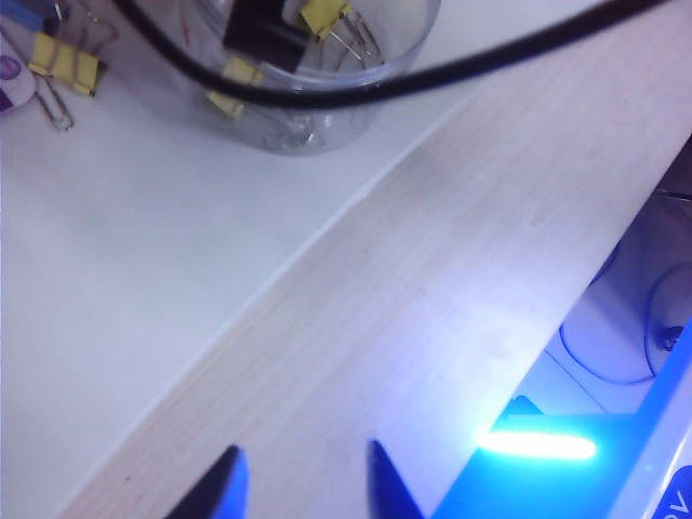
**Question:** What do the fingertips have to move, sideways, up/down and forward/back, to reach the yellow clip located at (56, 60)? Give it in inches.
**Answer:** left by 4.5 in, then up by 2.1 in, then forward by 5.9 in

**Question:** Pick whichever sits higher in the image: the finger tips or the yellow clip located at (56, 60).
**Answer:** the yellow clip located at (56, 60)

